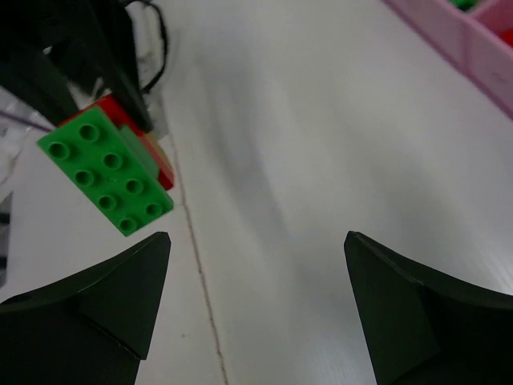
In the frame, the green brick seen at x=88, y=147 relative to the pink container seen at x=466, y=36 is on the left.
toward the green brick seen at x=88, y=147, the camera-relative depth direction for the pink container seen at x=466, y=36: closer
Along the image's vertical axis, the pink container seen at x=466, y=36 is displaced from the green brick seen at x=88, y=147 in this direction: up.
